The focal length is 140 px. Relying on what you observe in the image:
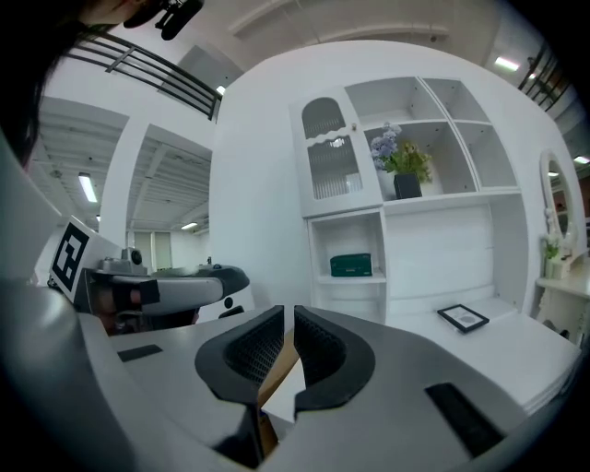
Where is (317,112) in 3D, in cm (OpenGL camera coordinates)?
(10.8, 57.2, -51.8)

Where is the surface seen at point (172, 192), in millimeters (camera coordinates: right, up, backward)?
(-2645, 934, -2394)

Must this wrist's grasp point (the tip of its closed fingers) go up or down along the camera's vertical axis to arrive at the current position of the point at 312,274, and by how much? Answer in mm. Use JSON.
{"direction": "down", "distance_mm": 101}

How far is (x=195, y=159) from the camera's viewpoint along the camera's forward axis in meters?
1.620

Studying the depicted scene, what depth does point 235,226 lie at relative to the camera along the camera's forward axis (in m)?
1.088

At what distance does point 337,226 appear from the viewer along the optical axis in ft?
2.345

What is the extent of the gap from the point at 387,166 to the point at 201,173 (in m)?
2.666

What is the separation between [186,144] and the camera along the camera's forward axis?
1134 mm

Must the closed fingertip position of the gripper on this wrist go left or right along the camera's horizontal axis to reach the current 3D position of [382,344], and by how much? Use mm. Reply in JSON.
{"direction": "right", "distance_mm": 48}

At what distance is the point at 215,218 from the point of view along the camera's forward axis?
1.239 metres

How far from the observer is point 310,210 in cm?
52.1

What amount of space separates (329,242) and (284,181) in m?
0.490

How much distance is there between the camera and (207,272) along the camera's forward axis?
0.560 m

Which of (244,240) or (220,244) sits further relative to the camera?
(220,244)

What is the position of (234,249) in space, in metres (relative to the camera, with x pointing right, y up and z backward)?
(-0.490, -0.118, -1.087)

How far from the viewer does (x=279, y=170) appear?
0.894 m

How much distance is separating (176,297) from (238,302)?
64.6 centimetres

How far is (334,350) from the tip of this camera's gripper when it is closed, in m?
0.054

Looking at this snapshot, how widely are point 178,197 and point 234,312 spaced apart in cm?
349.7

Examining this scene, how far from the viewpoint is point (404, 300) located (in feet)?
1.771

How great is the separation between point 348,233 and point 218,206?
1162 millimetres

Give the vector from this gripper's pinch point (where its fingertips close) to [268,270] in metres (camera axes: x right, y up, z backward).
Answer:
(-0.167, -0.188, -0.813)

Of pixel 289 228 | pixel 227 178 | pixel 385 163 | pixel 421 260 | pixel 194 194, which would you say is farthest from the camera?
pixel 194 194

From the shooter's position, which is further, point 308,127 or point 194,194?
point 194,194

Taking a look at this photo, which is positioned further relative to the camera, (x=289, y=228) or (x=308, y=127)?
(x=289, y=228)

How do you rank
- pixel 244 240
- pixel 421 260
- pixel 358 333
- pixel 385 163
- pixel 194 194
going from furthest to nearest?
pixel 194 194
pixel 244 240
pixel 421 260
pixel 385 163
pixel 358 333

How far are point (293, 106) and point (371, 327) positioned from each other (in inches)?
34.74
